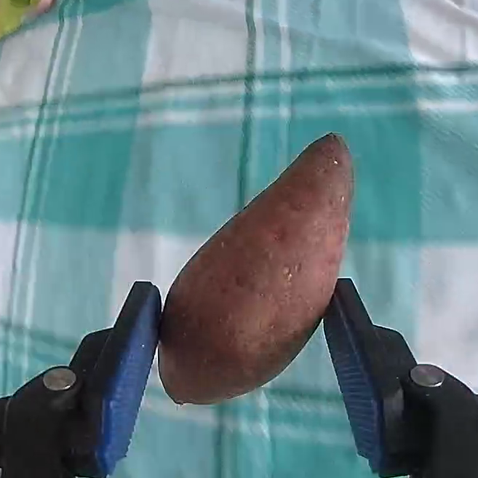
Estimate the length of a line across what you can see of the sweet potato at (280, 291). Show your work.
Actual span: about 3.5 cm
Edge pixels: (218, 230), (316, 327)
Span in the image = sqrt((316 - 218)^2 + (327 - 230)^2) = 138 px
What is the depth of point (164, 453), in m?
0.23
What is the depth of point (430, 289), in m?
0.21
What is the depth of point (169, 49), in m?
0.31
